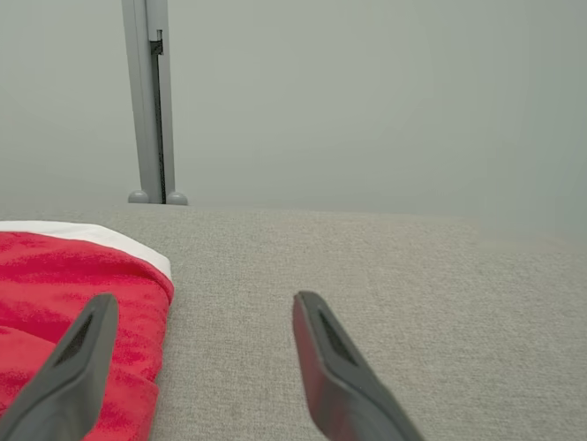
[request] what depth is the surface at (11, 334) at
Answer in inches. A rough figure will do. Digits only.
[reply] 7
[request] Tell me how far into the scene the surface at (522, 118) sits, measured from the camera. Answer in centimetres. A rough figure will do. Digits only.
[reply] 78
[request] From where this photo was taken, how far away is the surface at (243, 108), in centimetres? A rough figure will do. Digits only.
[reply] 74
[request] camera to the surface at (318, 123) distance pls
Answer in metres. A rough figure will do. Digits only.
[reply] 0.76
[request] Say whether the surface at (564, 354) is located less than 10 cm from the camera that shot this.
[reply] No.
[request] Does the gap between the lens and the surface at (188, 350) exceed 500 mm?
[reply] No.
